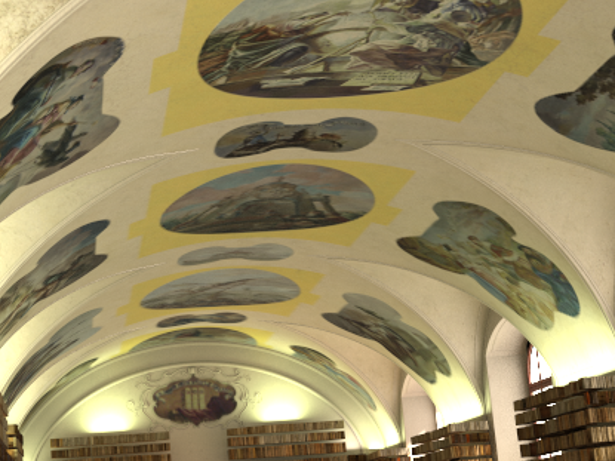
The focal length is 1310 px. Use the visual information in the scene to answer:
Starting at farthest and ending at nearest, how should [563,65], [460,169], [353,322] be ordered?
[353,322]
[460,169]
[563,65]

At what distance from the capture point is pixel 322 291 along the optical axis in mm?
30466

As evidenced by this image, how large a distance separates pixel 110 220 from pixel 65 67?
795 cm

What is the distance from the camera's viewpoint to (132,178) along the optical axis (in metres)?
19.6

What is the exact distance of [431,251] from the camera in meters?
25.0

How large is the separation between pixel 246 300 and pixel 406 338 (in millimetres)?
4125

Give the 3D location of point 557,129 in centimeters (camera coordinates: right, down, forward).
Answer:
(335, -135, 1822)

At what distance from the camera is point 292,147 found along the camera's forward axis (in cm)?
2032

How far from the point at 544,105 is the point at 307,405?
73.3 ft

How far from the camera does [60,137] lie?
15740 millimetres

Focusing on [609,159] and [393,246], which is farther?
[393,246]

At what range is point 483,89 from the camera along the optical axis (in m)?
17.6

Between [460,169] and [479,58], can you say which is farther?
[460,169]

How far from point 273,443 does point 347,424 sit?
244 centimetres

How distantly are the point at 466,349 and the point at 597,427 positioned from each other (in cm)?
831

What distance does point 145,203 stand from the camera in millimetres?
21488

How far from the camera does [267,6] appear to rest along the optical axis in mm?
14645

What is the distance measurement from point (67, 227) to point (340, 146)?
4.40 metres

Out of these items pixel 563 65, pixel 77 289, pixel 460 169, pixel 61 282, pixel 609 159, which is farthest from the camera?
pixel 77 289

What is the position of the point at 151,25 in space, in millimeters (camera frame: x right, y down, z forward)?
(-1657, -2174, 13946)

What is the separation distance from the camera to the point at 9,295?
21230 mm

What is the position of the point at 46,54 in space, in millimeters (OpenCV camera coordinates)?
(-2596, -1759, 12962)
